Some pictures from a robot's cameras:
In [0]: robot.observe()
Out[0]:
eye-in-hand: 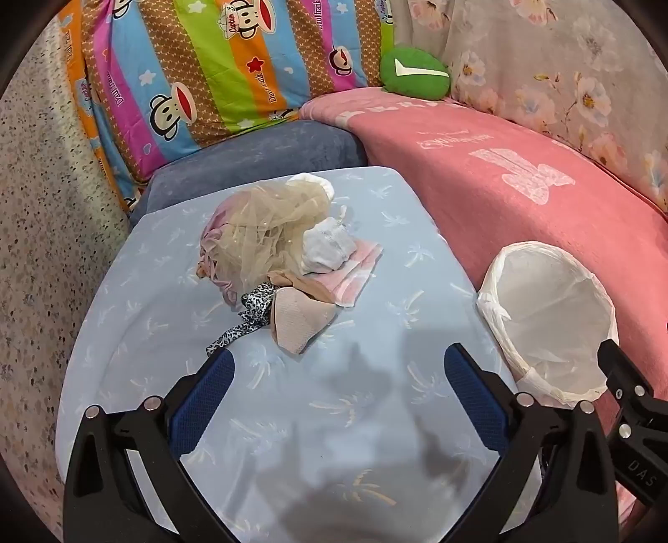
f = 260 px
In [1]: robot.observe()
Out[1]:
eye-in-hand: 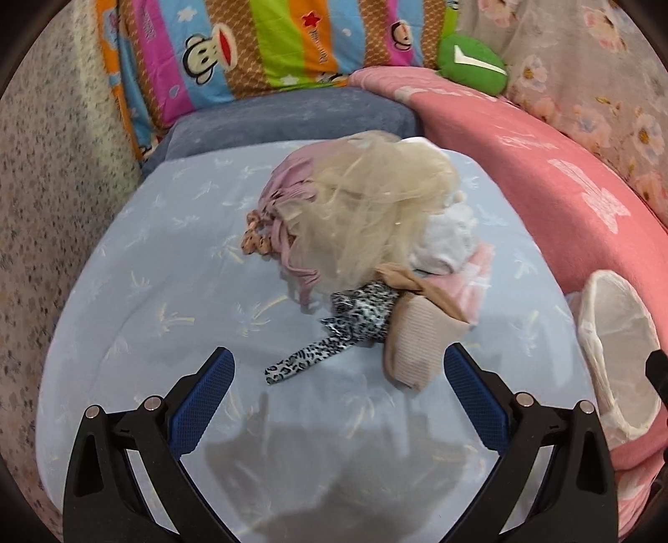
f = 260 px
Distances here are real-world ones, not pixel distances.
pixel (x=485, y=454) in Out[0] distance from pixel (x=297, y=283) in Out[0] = 25.8 centimeters
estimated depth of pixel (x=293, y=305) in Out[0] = 25.0 centimeters
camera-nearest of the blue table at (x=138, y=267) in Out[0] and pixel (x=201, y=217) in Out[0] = the blue table at (x=138, y=267) in Out[0]
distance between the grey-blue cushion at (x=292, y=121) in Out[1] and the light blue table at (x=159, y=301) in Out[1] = 51.9 centimeters
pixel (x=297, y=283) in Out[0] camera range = 27.0 centimeters
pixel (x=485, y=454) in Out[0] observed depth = 16.1 centimeters
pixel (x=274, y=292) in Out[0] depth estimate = 25.3 centimeters
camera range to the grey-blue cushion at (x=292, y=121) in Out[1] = 54.2 centimeters
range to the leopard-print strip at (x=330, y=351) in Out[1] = 18.5 centimeters
